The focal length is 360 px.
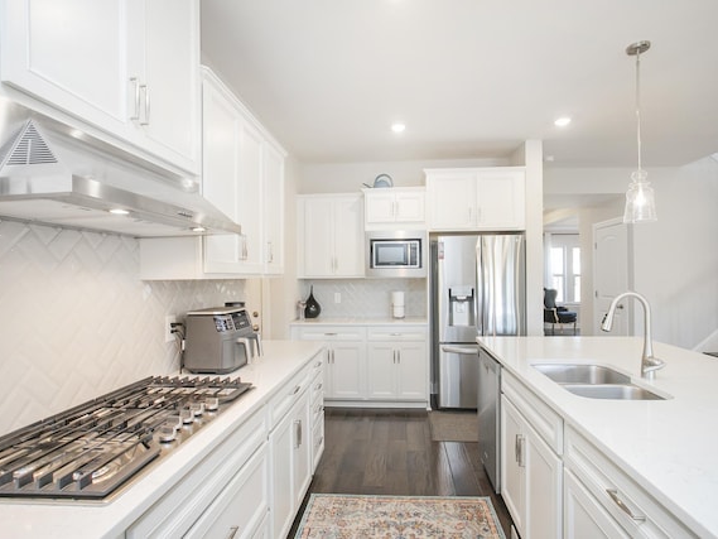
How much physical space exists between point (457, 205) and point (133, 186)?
305 cm

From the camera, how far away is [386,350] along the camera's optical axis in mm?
3658

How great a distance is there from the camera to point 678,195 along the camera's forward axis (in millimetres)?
4444

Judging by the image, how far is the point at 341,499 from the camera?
2.20 meters

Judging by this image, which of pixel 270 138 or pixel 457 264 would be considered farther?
pixel 457 264

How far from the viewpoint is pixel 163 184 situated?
1370mm

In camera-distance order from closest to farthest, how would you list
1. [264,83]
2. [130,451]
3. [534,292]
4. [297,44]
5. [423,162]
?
[130,451], [297,44], [264,83], [534,292], [423,162]

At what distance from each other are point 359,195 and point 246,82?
5.54 feet

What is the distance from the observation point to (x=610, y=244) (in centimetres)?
498

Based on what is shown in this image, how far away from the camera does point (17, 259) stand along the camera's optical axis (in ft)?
3.94

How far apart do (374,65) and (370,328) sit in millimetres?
2350

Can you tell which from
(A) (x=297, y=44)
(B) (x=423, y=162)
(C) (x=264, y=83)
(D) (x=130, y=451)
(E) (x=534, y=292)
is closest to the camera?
(D) (x=130, y=451)

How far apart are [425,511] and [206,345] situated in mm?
1540

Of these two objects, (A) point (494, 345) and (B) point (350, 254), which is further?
(B) point (350, 254)

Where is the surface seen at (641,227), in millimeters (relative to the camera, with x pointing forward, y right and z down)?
(4484, 3619, -531)

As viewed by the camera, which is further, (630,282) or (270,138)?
(630,282)

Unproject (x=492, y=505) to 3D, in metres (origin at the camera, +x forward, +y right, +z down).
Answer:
(2.09, 0.78, 1.38)

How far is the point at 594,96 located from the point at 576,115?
13.0 inches

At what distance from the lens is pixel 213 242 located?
175 centimetres

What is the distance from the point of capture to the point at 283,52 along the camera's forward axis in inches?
85.4

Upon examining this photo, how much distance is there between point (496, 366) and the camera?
210 cm

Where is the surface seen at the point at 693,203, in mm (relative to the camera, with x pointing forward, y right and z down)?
(4424, 4250, -832)

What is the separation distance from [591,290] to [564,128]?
325 centimetres
